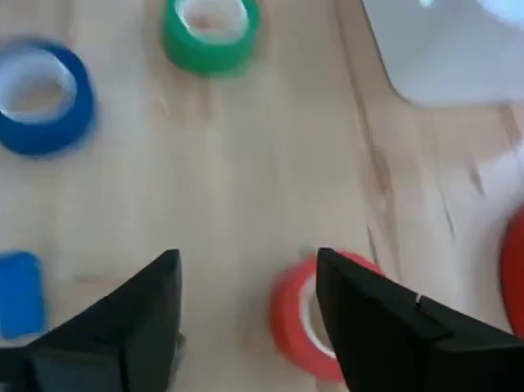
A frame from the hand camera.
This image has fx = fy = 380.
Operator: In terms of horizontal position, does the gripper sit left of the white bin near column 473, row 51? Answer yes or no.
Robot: Yes
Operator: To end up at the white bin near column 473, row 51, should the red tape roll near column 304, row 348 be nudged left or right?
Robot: right
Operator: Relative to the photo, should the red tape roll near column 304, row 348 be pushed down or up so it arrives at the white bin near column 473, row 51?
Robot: up
